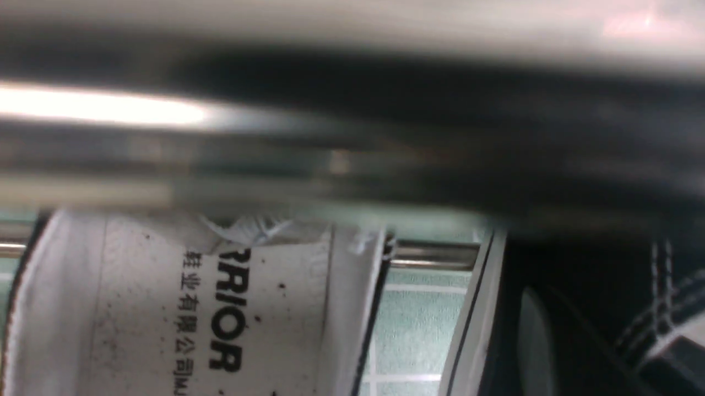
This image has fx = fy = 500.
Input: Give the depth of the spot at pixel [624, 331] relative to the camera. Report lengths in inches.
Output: 3.5 inches
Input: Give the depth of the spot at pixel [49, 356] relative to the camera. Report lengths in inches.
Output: 4.8 inches
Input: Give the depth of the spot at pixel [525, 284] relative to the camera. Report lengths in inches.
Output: 4.4 inches
